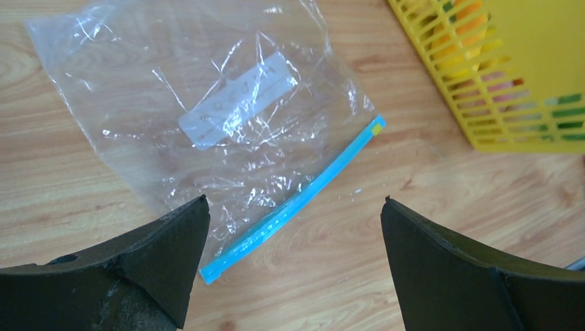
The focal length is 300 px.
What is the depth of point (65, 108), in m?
0.24
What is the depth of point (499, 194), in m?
0.45
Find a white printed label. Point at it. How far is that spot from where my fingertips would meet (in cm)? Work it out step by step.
Where the fingertips would meet: at (295, 203), depth ≈ 14.9 cm
White printed label: at (214, 120), depth ≈ 29.2 cm
Ahead = object depth - fingertip depth = 29.2 - 14.9 = 14.3 cm
Right of the fingertips ≈ -8.1 cm
Down from the fingertips ≈ -6.4 cm
Straight-line distance = √(ahead² + right² + down²) = √(14.3² + (-8.1)² + (-6.4)²) = 17.6 cm
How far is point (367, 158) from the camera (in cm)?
35.9
